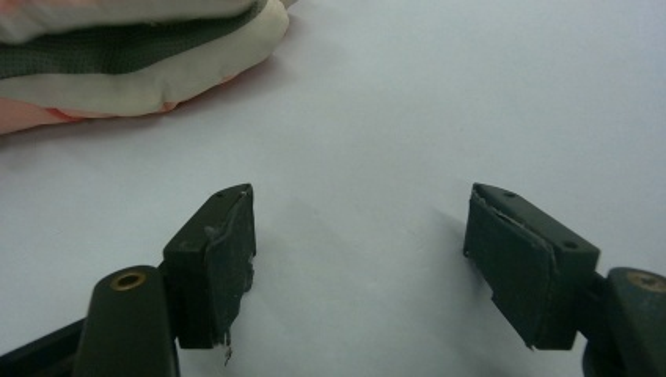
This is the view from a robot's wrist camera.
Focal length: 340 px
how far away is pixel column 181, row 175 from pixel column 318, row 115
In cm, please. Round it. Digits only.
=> 6
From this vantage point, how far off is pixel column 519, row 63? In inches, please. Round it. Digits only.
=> 6
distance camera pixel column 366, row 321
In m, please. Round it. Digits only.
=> 0.11
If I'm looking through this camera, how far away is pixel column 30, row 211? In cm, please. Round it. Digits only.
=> 12
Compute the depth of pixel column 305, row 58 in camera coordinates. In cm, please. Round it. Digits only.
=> 16
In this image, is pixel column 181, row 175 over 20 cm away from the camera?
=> no
